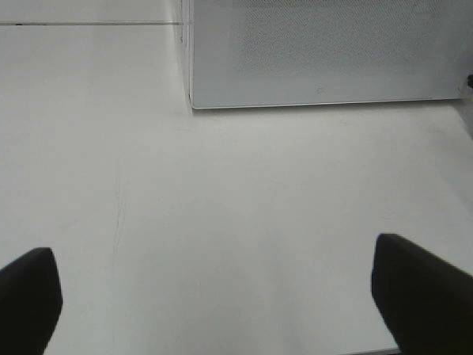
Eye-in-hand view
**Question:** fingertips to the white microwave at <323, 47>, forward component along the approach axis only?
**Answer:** 387mm.

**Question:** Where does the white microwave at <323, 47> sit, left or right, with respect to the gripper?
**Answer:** Right.

